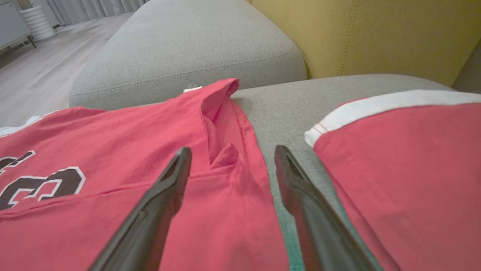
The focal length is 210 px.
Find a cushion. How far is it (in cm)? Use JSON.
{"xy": [197, 38], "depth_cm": 48.7}
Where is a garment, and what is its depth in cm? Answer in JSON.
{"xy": [404, 144], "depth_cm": 11.8}
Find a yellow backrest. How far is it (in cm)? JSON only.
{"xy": [372, 19], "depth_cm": 33.2}
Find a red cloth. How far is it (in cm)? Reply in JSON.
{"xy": [45, 234], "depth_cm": 13.2}
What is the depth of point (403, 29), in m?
0.337
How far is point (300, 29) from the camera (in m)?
0.497
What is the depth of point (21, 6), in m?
2.252
